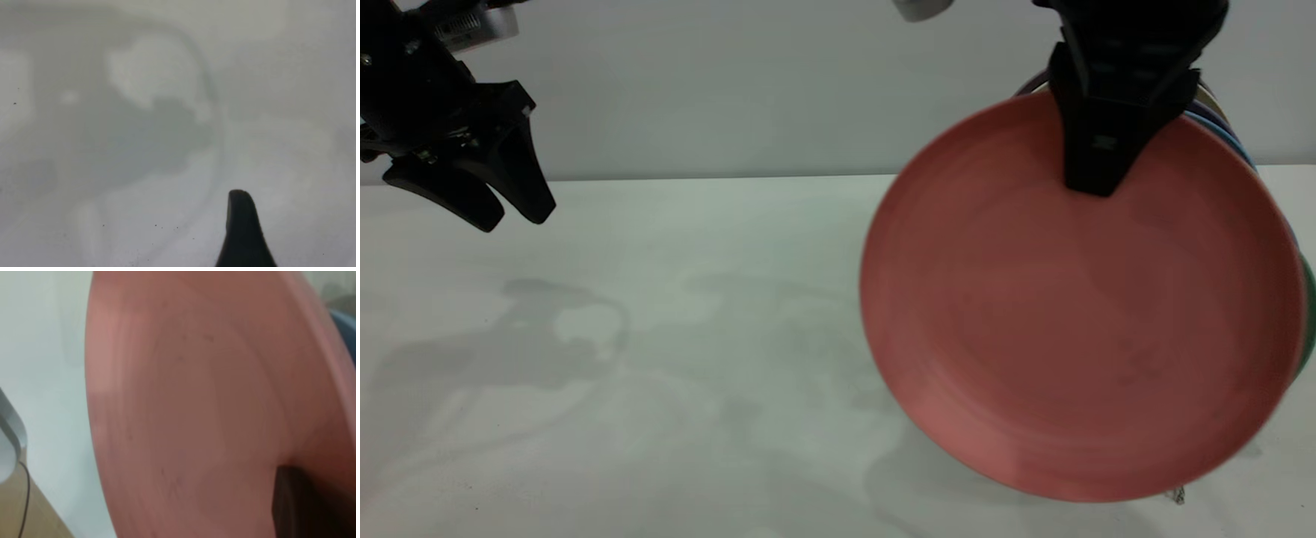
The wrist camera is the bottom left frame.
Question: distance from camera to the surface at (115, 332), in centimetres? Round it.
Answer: The depth is 24 centimetres.

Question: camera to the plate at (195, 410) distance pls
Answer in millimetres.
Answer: Somewhere near 190 millimetres.

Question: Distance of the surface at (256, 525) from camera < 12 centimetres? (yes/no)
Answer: no

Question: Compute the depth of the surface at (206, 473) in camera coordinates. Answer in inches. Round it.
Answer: Depth: 8 inches.

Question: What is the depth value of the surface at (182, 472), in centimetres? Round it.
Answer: About 21 centimetres from the camera.

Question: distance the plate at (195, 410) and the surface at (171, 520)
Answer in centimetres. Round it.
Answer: I get 9 centimetres.

